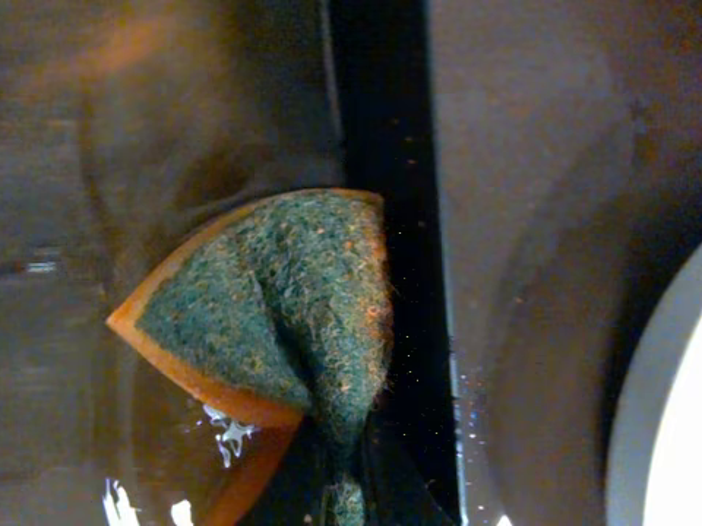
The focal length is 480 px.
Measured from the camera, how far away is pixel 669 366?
0.125 metres

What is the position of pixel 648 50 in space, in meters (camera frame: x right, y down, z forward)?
(0.088, -0.063, 0.139)

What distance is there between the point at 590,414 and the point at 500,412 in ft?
0.100

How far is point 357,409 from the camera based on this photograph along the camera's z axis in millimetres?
89

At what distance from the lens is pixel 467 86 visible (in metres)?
0.124

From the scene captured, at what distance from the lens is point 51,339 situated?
100 mm

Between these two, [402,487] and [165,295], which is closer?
[402,487]

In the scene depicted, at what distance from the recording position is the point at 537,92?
0.130 metres

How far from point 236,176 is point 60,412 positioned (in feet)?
0.210

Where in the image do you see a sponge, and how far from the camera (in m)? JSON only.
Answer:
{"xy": [277, 313], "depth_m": 0.098}

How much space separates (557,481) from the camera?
0.138m

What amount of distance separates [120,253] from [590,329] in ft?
0.417

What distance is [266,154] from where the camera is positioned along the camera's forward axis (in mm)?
110

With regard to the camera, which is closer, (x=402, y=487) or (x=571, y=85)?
(x=402, y=487)

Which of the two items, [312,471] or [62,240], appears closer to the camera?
[312,471]

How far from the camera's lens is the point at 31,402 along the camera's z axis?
10.0cm

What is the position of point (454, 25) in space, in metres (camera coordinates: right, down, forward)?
(0.027, -0.061, 0.122)

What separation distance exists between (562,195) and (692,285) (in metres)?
0.042
